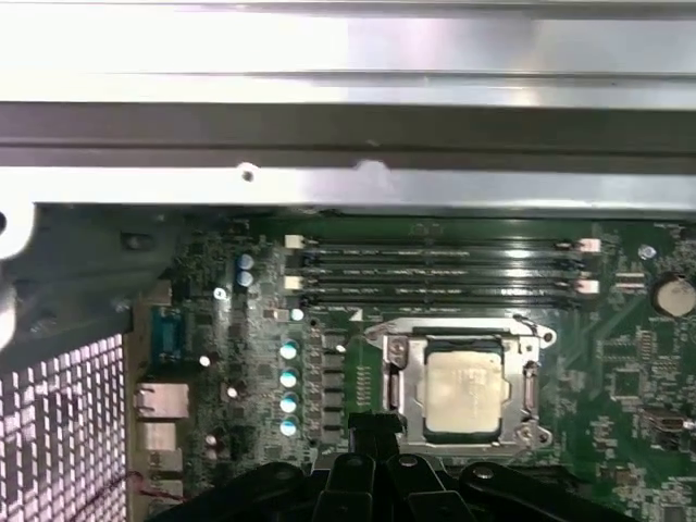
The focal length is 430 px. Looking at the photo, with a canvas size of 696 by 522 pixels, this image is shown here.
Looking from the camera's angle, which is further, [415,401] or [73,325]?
[415,401]

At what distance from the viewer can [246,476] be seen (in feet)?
0.34

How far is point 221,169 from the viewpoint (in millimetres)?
81

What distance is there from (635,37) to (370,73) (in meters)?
0.15

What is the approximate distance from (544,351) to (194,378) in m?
0.19

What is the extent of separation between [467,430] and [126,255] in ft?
0.61

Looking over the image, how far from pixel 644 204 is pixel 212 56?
0.782ft

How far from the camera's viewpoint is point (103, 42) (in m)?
0.24

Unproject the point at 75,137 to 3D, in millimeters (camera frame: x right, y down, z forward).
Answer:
(-52, -24, 81)

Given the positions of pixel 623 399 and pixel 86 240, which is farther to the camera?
pixel 623 399

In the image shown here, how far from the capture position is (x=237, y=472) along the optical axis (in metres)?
0.24

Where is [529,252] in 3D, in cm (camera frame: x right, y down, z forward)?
(9.7, -0.7, 23.0)

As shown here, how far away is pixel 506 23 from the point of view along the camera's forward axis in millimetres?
251

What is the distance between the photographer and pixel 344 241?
0.758 ft

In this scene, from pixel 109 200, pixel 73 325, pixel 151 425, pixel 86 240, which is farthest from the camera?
pixel 151 425

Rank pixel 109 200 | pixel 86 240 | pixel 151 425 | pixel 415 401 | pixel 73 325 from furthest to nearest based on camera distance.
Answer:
pixel 415 401
pixel 151 425
pixel 73 325
pixel 86 240
pixel 109 200

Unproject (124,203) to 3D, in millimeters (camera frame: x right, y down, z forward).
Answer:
(-43, -12, 82)

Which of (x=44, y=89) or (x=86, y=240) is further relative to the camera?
(x=44, y=89)

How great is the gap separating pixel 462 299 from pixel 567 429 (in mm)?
94

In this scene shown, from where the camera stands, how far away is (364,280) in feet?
0.76

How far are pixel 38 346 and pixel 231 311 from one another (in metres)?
0.10

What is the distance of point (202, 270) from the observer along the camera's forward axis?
0.765 ft

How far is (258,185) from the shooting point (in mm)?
81
